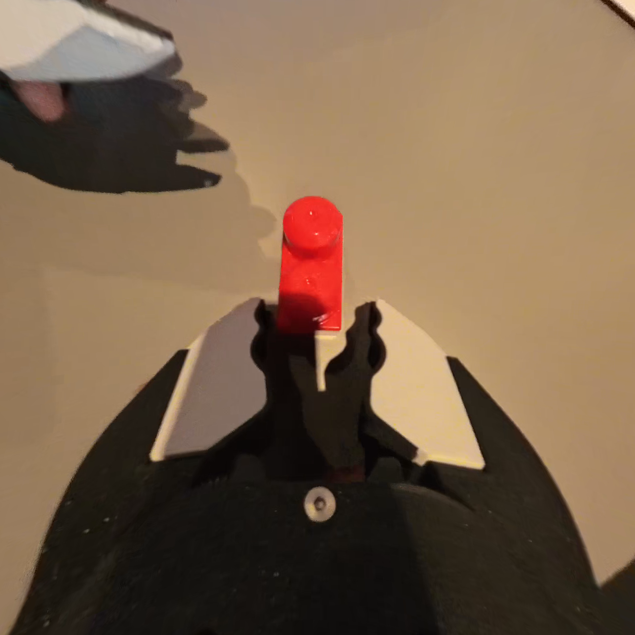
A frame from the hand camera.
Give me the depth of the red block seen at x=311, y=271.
approx. 13.1cm
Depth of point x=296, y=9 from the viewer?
approx. 19.5cm
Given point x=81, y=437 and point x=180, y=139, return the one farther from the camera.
point x=180, y=139
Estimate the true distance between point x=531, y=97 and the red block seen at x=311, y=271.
approx. 20.0cm
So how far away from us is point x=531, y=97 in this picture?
approx. 17.9cm
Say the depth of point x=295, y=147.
approx. 17.2cm
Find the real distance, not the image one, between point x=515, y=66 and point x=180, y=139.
approx. 23.4cm
